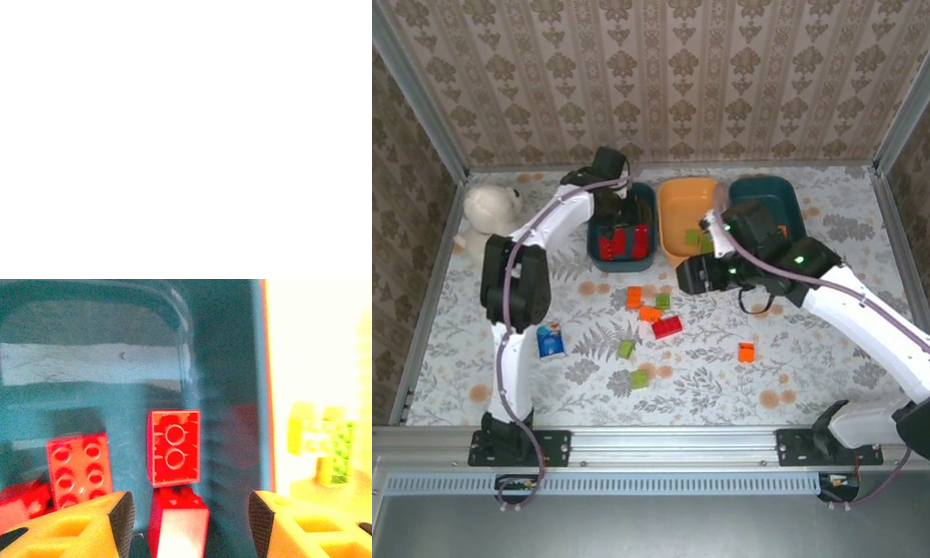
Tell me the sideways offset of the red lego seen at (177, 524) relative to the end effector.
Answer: Left by 8 mm.
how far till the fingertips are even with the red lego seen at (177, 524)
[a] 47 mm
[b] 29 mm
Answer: b
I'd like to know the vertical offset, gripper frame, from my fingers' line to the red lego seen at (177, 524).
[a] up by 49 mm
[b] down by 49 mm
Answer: b
